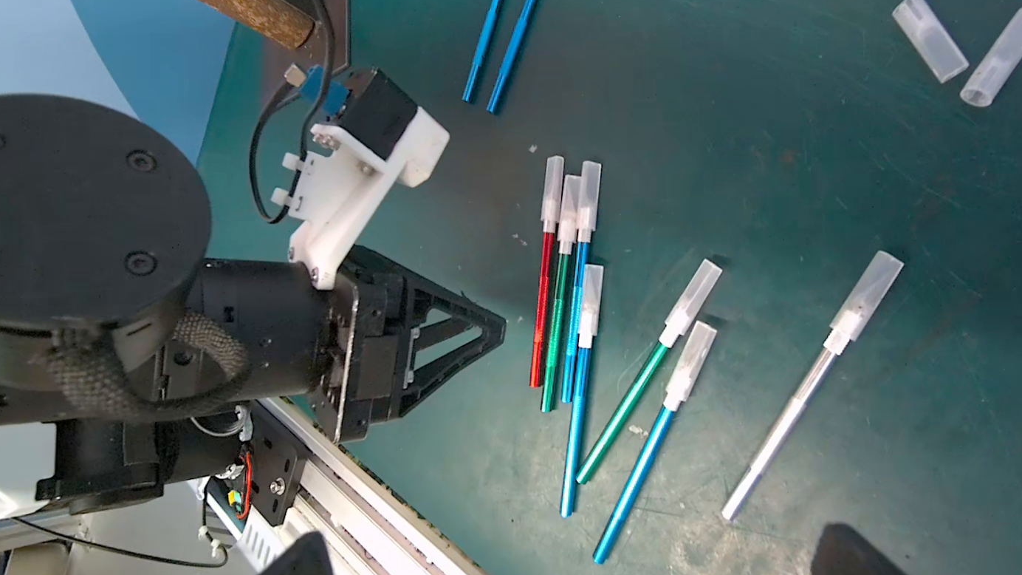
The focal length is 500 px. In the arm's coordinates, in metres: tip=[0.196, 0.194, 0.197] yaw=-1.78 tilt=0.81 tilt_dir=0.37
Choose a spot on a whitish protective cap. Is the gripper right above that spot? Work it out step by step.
Whitish protective cap: pixel (687, 307)
Spot straight below the gripper: (748, 453)
Offset right in the picture ≈ -0.026 m
Offset up in the picture ≈ 0.071 m
Picture right, in the arm's axes = (cos(yaw), sin(yaw)) = (cos(-1.78), sin(-1.78)) = (-0.208, -0.978)
Picture up, in the arm's axes = (-sin(yaw), cos(yaw)) = (0.978, -0.208)
Move = offset right × picture right + offset up × picture up = -0.026 × (-0.208, -0.978) + 0.071 × (0.978, -0.208) = (0.075, 0.011) m
Target = tip + move = (0.196, 0.194) + (0.075, 0.011) = (0.271, 0.205) m
Distance to move = √(0.075² + 0.011²) = 0.076 m
Lined up (within 0.02 m)? 0.076 ≥ 0.02, so no
